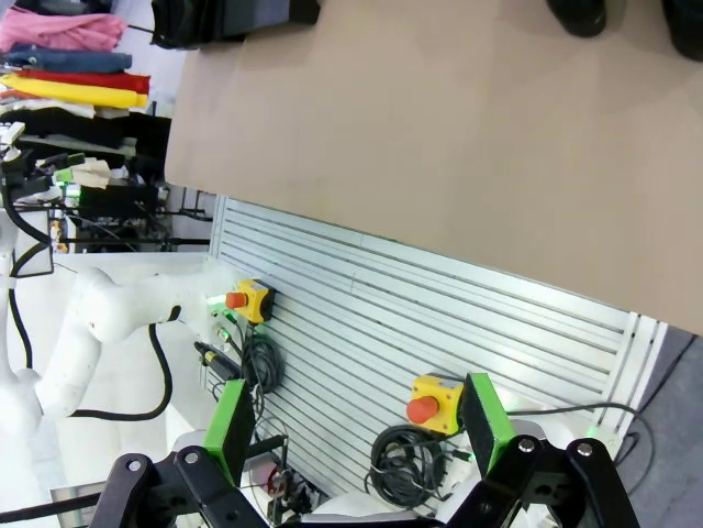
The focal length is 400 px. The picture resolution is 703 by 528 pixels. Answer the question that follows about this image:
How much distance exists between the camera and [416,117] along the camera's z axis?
0.491 m

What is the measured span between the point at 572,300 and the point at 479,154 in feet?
0.800

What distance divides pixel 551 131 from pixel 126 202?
303.1 centimetres

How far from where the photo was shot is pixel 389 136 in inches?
20.47

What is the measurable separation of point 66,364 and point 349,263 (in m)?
0.619

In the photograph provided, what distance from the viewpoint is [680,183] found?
0.968 feet

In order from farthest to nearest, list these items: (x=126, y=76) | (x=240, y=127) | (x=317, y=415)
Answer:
1. (x=126, y=76)
2. (x=317, y=415)
3. (x=240, y=127)

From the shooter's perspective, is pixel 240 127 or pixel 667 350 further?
pixel 667 350

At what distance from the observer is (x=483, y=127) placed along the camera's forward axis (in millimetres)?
434

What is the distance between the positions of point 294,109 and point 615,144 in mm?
498

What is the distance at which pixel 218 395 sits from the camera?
41.56 inches

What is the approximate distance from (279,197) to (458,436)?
0.495m

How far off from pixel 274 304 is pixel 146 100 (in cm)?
147.5

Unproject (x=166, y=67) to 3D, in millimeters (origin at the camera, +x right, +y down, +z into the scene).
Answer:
(-1597, -1769, 2879)

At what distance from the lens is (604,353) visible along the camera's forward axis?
46.7 centimetres

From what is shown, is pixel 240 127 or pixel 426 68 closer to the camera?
pixel 426 68

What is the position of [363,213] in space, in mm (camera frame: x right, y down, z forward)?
(16, -83, 557)

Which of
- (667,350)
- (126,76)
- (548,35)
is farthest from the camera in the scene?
(126,76)

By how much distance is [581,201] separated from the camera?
36.9cm

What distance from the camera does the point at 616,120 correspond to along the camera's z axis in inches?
13.11

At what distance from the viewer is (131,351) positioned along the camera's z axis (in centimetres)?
163.1

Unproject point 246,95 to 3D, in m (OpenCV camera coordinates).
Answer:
(-0.209, -0.353, 0.725)

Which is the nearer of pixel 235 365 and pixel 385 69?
pixel 385 69
